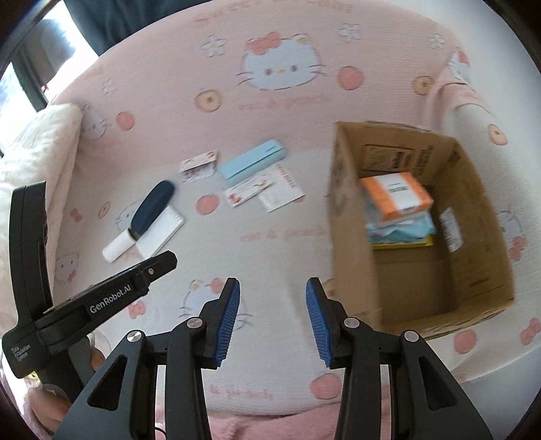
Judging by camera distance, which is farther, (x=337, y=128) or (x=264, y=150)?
(x=264, y=150)

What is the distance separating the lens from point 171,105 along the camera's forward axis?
0.429m

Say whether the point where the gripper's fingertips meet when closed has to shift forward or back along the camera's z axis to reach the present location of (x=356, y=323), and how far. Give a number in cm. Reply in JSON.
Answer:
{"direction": "back", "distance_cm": 5.2}

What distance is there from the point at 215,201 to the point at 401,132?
0.410m

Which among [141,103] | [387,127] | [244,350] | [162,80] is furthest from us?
[141,103]

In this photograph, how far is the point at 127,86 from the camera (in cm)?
35.5

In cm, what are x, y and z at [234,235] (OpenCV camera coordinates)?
(-7.7, 1.5, 42.6)

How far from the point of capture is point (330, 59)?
0.348m

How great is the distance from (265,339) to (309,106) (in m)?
0.518

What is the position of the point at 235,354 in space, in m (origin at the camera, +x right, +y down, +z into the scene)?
(-0.065, 0.224, 0.318)

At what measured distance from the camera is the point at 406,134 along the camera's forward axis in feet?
0.865

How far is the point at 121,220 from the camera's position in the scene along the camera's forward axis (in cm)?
48.3

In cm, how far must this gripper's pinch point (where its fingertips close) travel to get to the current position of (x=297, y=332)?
24.7

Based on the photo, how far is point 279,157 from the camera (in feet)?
1.618

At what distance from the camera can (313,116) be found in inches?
18.22

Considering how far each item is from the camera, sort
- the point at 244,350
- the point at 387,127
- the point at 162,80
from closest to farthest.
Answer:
the point at 387,127, the point at 244,350, the point at 162,80

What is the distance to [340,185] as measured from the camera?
0.281m

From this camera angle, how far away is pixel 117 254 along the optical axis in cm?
41.7

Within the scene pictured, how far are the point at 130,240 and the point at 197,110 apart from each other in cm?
36.9

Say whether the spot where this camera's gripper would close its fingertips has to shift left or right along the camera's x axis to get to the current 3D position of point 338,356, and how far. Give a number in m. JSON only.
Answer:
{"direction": "right", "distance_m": 0.024}

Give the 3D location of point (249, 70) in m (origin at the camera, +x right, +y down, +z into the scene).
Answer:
(-0.053, -0.362, 0.377)

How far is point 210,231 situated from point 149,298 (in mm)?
206

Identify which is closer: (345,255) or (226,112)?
(345,255)

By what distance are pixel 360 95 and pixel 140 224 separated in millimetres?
633

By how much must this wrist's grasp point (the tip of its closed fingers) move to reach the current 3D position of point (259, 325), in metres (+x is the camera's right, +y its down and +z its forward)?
(-0.023, 0.135, 0.210)

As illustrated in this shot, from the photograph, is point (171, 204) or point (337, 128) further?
point (171, 204)

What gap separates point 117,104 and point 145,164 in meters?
0.227
